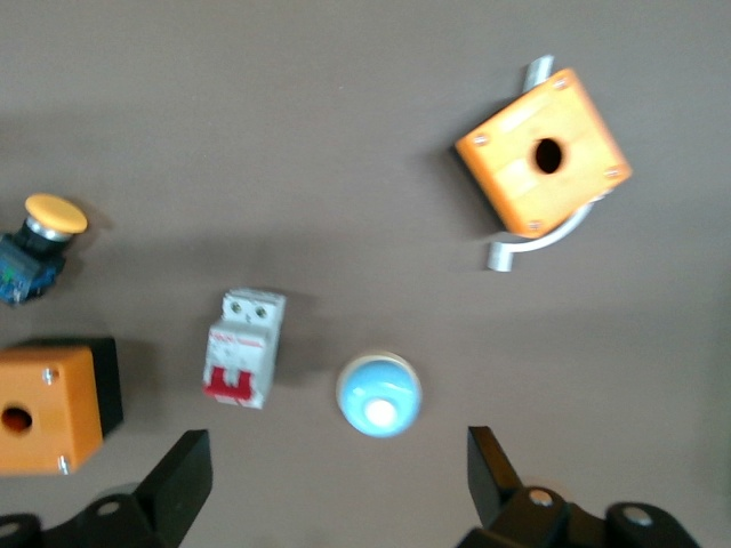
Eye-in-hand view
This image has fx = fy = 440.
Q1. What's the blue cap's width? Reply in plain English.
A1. Something like 6.5 centimetres.

